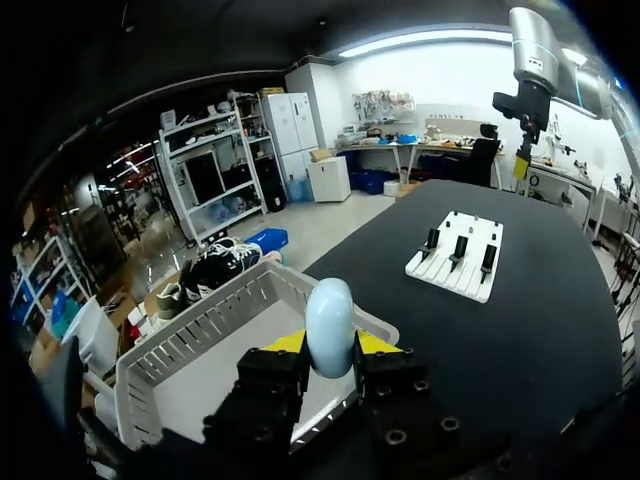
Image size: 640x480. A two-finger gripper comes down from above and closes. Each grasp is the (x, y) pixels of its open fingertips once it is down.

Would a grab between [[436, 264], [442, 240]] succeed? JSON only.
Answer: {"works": false, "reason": "slips"}

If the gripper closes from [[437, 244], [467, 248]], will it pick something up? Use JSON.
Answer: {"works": false, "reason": "finger_hits_object"}

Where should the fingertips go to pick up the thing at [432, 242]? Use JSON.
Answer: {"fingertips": [[420, 244], [440, 251]]}

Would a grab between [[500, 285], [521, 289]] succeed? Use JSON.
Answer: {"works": false, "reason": "misses"}

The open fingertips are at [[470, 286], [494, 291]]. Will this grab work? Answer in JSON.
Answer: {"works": false, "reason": "misses"}

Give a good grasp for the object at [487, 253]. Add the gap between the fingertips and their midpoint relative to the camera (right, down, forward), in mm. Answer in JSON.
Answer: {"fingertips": [[475, 265], [496, 271]], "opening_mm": 43, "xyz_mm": [265, 29, 300]}

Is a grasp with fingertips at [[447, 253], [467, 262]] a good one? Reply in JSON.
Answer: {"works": true}

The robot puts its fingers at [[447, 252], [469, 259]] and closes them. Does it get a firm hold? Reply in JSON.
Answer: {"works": true}

